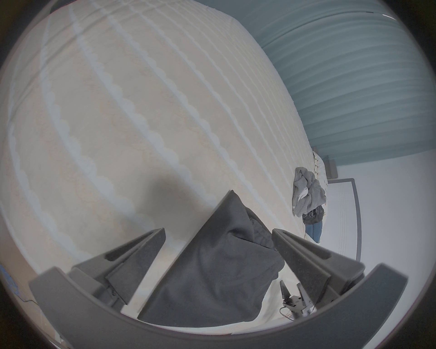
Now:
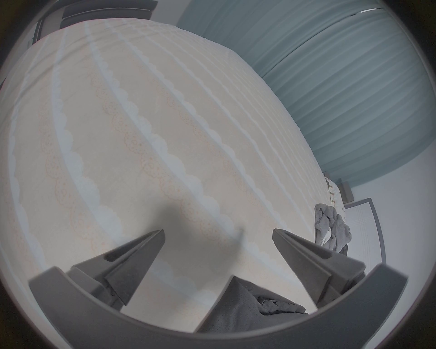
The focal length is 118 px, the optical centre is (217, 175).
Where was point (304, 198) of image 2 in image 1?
[285, 157]
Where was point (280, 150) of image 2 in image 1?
[268, 114]
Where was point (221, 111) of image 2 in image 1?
[222, 79]
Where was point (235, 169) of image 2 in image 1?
[230, 120]
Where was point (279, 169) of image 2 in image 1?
[265, 128]
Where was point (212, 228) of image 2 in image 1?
[216, 152]
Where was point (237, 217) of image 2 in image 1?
[231, 150]
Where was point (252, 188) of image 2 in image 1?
[242, 135]
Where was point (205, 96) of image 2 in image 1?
[210, 66]
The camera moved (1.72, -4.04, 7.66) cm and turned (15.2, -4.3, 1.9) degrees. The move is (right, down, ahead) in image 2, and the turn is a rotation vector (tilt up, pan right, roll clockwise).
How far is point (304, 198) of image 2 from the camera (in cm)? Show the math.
In image 1: (285, 157)
Lens distortion: too large to triangulate
Depth by eye ≈ 31.2 cm
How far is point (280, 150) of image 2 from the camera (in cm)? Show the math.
In image 1: (268, 114)
Lens distortion: too large to triangulate
Depth by eye ≈ 30.7 cm
